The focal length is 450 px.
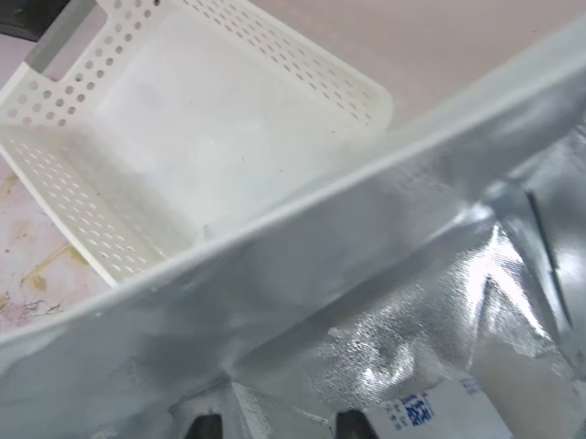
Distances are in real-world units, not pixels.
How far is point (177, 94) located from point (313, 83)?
5.63 inches

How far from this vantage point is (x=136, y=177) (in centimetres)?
42.4

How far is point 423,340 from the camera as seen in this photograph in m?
0.335

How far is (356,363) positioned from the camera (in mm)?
342

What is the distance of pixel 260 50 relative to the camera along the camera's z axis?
39.2cm

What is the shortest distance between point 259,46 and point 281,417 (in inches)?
11.08

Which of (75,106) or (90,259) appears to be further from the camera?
(75,106)

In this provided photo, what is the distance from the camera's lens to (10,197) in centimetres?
46.0

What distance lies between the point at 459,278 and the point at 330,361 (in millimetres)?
109

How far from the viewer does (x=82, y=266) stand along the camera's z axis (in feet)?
1.378

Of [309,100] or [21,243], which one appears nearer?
[309,100]

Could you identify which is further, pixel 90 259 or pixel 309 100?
pixel 309 100

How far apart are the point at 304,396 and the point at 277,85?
0.241 meters

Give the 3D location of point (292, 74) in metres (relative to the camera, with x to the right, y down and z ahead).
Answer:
(-0.001, -0.119, 0.387)

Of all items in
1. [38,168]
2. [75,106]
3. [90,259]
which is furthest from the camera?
[75,106]

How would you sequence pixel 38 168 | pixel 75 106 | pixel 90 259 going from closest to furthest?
pixel 90 259 < pixel 38 168 < pixel 75 106

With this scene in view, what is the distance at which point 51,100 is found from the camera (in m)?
0.414

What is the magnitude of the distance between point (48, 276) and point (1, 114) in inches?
5.73

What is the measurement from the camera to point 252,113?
1.327 feet

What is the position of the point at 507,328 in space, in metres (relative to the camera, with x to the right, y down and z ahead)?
(0.145, 0.067, 0.323)

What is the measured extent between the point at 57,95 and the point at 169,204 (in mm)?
149

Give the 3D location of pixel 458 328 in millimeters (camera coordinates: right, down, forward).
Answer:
(115, 69, 331)

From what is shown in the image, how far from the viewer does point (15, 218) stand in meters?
0.452
